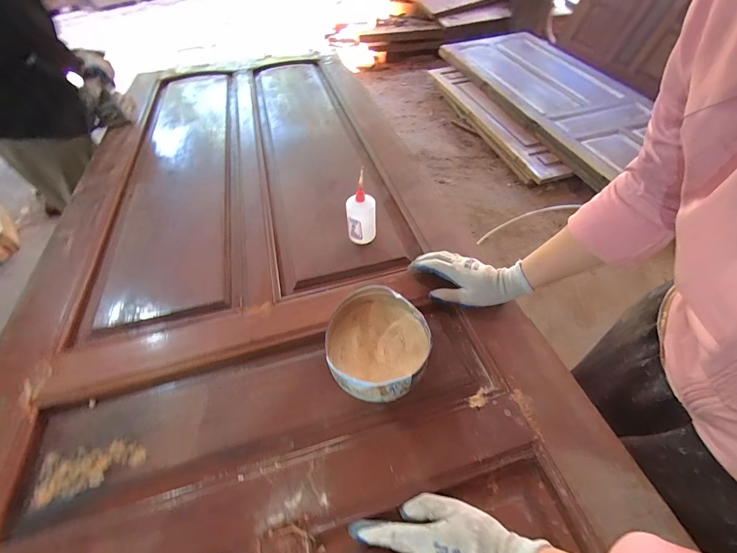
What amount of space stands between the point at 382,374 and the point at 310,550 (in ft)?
0.691

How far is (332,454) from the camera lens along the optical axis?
16.03 inches

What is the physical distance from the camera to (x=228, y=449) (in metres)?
0.420

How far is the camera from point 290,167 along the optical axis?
85.5 centimetres

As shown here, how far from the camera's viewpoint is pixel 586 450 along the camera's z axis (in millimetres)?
397

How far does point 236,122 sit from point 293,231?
0.624 metres

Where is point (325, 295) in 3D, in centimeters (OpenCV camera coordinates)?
(-7.5, 3.3, 56.6)

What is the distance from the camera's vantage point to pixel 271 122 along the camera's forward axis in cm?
104.4

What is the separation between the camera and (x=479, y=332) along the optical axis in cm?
50.6

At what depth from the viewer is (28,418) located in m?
0.455

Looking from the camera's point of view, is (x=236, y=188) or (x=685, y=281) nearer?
(x=685, y=281)

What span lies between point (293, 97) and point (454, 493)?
1257 mm

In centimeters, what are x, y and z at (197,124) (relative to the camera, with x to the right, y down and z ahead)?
(-54.4, -48.2, 103.4)

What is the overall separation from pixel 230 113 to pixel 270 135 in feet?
0.756

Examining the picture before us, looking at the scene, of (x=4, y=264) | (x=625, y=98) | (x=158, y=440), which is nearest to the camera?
(x=158, y=440)

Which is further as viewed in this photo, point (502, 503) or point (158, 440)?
point (158, 440)

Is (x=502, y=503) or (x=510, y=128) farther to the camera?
(x=510, y=128)

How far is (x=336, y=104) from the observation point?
1101 mm

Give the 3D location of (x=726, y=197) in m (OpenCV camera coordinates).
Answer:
(0.214, -0.048, 0.195)

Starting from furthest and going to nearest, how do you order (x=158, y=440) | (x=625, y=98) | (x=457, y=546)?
(x=625, y=98)
(x=158, y=440)
(x=457, y=546)

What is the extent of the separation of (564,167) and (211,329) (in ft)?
6.588

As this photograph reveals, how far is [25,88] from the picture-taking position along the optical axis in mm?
898

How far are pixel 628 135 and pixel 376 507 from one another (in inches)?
93.13
